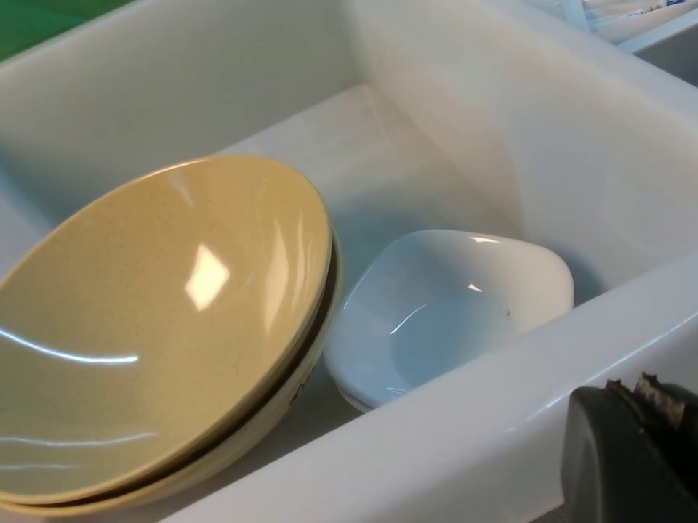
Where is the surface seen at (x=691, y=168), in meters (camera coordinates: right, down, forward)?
(0.142, -0.038, 0.268)

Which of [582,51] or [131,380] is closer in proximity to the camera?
[582,51]

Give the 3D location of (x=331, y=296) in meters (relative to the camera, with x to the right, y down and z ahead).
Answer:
(-0.009, 0.018, 0.350)

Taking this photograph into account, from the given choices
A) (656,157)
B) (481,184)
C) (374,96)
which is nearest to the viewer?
(656,157)

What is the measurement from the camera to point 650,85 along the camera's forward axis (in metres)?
0.28

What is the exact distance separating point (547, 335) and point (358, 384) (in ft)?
0.63

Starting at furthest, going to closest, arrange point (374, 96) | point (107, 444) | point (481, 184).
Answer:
point (374, 96) > point (481, 184) > point (107, 444)

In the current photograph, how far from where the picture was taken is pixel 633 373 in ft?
0.66

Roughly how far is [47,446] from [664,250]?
0.34 metres

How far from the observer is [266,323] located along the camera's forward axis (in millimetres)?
444

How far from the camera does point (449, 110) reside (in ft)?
1.63

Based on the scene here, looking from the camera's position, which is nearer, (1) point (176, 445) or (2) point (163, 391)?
(1) point (176, 445)

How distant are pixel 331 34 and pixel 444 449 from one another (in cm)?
51.0

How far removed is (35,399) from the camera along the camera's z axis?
0.38 meters

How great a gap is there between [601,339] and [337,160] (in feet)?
1.39

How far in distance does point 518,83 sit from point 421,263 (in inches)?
5.08

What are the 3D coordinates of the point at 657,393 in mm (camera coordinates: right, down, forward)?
(50, 21, 105)

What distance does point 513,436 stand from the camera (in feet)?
0.65

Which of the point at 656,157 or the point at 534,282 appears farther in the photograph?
the point at 534,282

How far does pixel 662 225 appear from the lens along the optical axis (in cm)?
30.3

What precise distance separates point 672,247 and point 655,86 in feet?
0.24

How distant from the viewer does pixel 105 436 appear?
39.0 centimetres

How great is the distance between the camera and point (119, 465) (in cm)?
35.8
